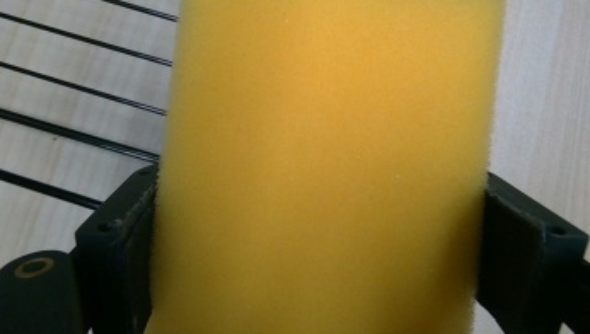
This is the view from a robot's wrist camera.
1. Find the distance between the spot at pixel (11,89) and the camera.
0.162 m
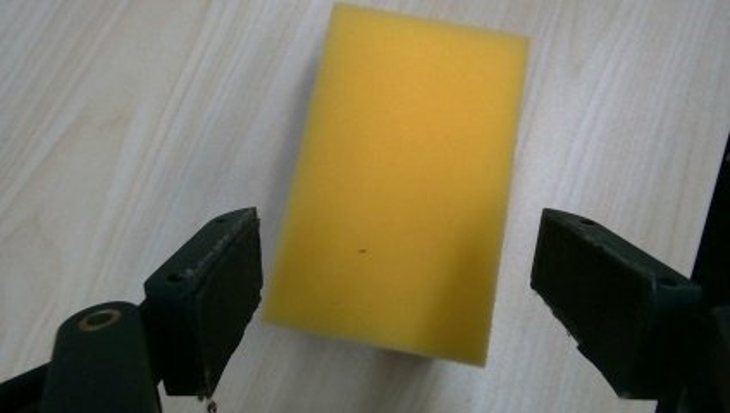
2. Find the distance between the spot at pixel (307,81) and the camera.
0.160 m
